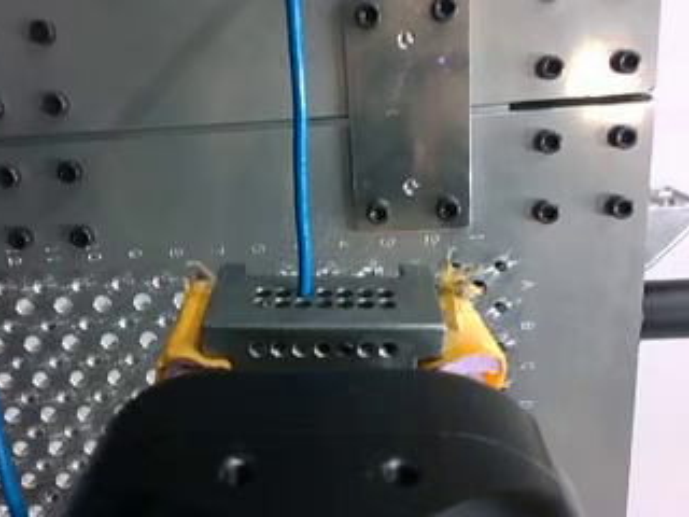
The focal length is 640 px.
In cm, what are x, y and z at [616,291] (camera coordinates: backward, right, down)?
(-29.6, 12.3, 1.5)

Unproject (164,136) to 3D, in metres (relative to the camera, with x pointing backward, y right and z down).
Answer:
(-0.288, -0.081, -0.055)

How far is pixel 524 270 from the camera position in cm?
29.6

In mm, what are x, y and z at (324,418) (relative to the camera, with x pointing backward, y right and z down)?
(-77, -2, 19)

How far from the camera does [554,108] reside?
0.276 m

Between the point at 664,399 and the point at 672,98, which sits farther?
the point at 664,399

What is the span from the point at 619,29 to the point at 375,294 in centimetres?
20.5

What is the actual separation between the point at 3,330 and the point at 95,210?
0.276 feet

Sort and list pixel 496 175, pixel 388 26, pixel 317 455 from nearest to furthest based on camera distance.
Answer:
pixel 317 455
pixel 388 26
pixel 496 175

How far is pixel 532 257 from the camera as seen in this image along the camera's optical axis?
29.4 centimetres

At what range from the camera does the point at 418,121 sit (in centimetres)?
27.5

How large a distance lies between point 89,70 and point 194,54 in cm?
4.8

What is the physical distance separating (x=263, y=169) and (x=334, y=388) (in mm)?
218

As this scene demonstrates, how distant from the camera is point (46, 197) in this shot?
0.982 feet

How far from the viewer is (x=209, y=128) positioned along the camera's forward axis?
0.938 ft

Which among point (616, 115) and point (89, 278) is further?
point (89, 278)

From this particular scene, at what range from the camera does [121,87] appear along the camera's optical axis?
0.928ft

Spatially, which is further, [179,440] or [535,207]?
[535,207]

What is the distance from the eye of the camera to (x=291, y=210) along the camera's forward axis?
0.295 meters

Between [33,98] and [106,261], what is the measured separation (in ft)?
0.264

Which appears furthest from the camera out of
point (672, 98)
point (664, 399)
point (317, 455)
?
point (664, 399)

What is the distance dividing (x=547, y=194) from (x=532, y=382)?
0.091 m

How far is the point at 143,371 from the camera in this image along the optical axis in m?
0.323
